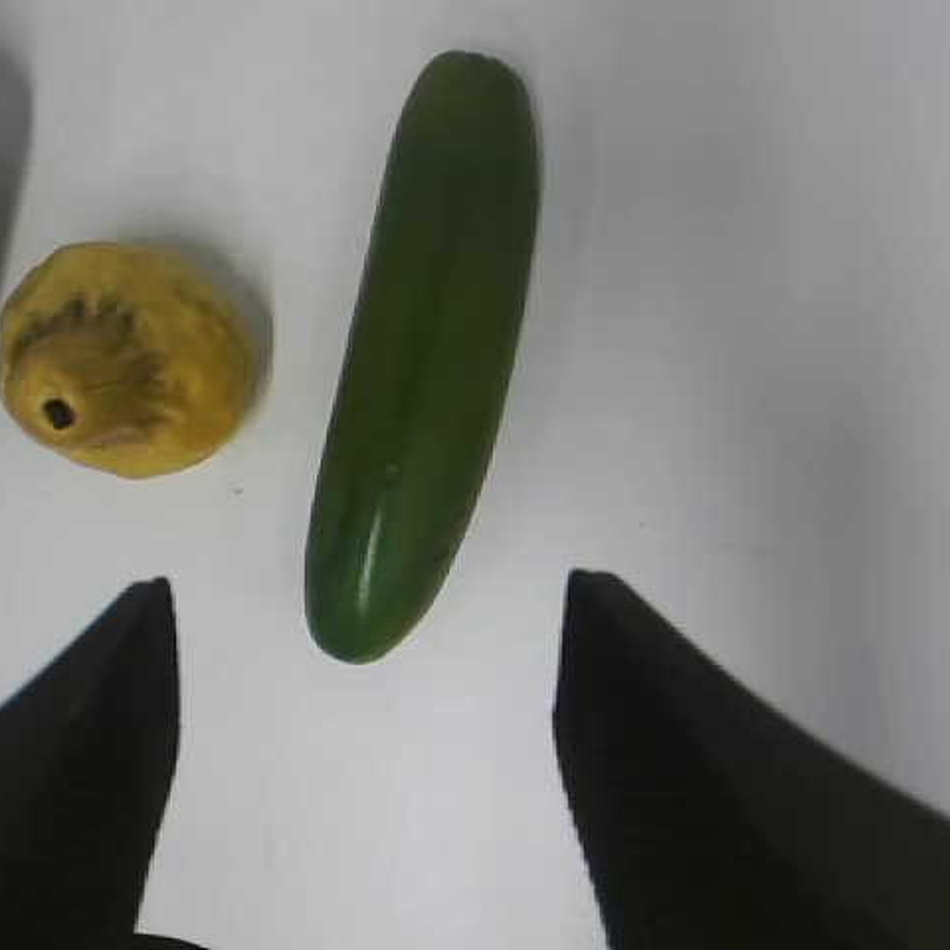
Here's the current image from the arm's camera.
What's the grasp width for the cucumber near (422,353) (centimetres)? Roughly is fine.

The estimated width of the cucumber near (422,353) is 5 centimetres.

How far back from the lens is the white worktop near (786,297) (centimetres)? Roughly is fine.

The white worktop near (786,297) sits 28 centimetres from the camera.

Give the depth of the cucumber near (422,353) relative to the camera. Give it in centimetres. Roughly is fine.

Seen from the camera, the cucumber near (422,353) lies at a depth of 26 centimetres.

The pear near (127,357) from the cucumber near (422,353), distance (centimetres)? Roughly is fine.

Going straight from the pear near (127,357) to the cucumber near (422,353) covers 8 centimetres.

